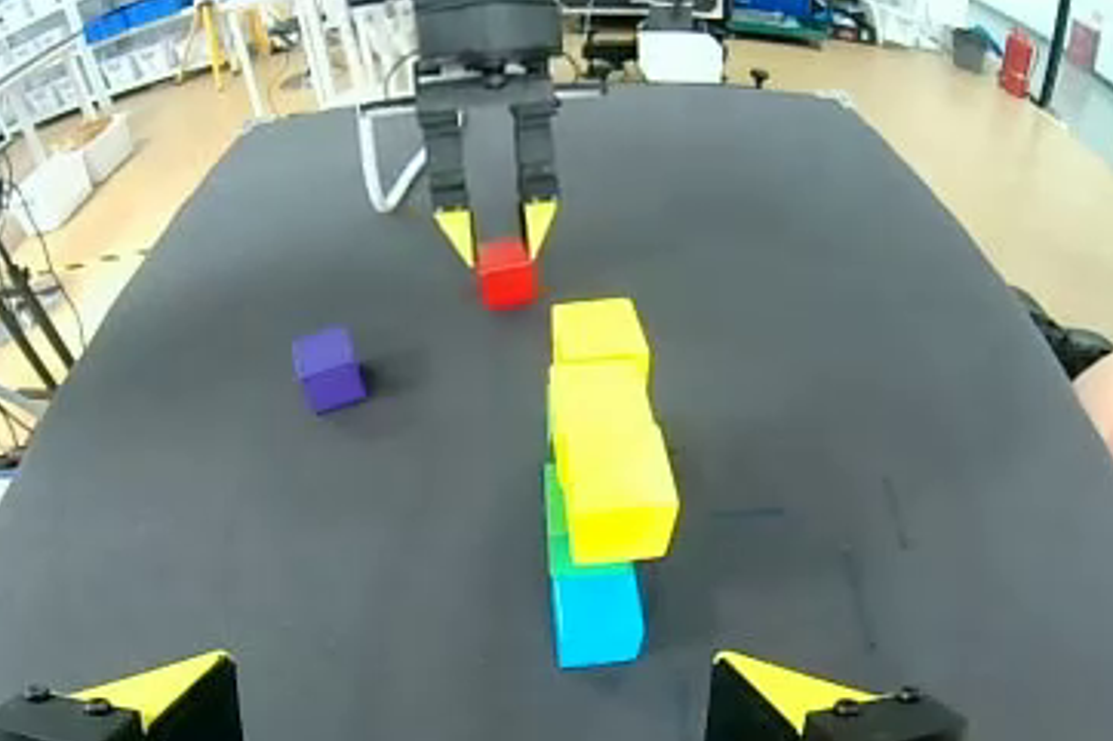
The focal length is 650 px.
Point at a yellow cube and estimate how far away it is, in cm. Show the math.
Position in the image: (588, 327)
Edges: (554, 339), (644, 339)
Size in the image = 644 - 554 = 90 px
Actual size ≈ 3.1 cm
Depth = focal length × actual size / size in the image = 650 × 3.1 / 90 = 22.4 cm
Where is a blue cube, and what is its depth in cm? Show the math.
Position in the image: (594, 598)
Edges: (555, 618), (641, 612)
Size in the image = √((641 - 555)² + (618 - 612)²) = 86 px
Actual size ≈ 3.0 cm
Depth = focal length × actual size / size in the image = 650 × 3.0 / 86 = 22.7 cm
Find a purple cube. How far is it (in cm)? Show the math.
Position in the image: (324, 358)
Edges: (315, 332), (341, 408)
Size in the image = √((341 - 315)² + (408 - 332)²) = 80 px
Actual size ≈ 4.2 cm
Depth = focal length × actual size / size in the image = 650 × 4.2 / 80 = 34.1 cm
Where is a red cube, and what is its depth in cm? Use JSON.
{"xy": [508, 275], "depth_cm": 36.7}
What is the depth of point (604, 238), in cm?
42.2
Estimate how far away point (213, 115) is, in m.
2.941
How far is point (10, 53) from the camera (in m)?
3.254
